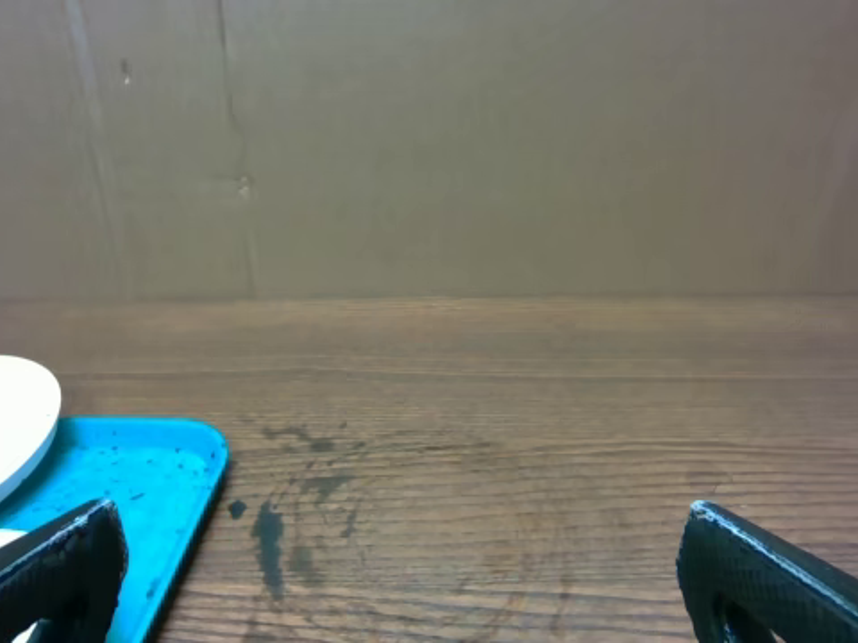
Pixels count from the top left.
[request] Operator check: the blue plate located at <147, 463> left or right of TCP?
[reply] Left
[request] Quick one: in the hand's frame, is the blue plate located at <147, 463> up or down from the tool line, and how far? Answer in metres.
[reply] Down by 0.175 m
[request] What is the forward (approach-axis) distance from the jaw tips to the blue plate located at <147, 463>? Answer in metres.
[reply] Around 0.236 m
